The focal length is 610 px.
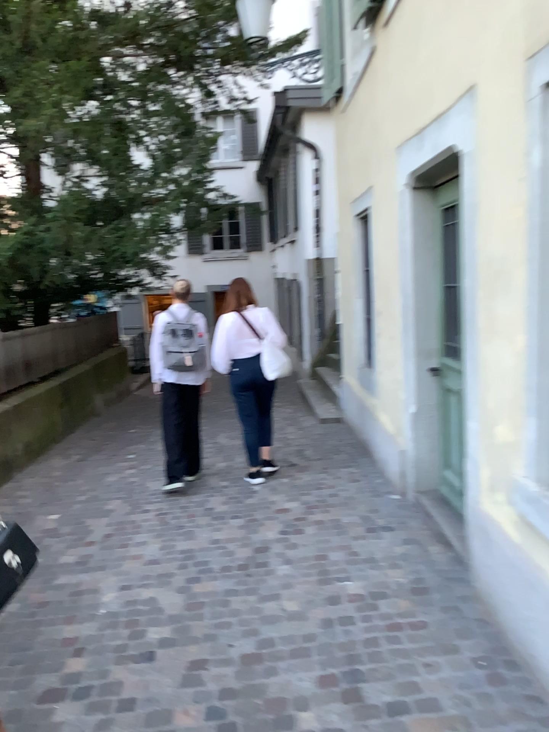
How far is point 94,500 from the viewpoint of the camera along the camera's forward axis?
15.8 feet

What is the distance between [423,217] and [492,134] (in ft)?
4.36

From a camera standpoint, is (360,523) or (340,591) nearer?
(340,591)

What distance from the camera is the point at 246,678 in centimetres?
239

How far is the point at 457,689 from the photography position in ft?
7.17

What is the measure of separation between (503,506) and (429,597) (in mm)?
631

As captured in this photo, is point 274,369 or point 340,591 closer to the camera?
point 340,591

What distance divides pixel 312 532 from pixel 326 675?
148 centimetres

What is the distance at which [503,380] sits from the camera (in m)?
2.49

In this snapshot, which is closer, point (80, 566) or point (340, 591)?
point (340, 591)

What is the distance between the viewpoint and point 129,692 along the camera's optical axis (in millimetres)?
2367

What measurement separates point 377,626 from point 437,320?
6.39 ft

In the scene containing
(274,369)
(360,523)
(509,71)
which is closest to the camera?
(509,71)

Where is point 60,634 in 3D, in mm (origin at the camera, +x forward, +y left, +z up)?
(2838, 998, -1296)

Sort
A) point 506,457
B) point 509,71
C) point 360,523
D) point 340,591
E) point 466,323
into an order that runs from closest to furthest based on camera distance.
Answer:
point 509,71
point 506,457
point 340,591
point 466,323
point 360,523

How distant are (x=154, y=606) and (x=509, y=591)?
1678mm

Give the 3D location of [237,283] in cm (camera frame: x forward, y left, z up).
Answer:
(490, 29, 60)

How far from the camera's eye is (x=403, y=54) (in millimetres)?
3723

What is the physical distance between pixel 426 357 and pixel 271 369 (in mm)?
1346

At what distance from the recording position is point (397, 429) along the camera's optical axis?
4.47m

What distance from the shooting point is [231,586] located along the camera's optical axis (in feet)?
10.4

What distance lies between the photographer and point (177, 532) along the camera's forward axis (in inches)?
158

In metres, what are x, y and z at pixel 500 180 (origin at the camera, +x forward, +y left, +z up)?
(2.34, -0.88, 0.69)
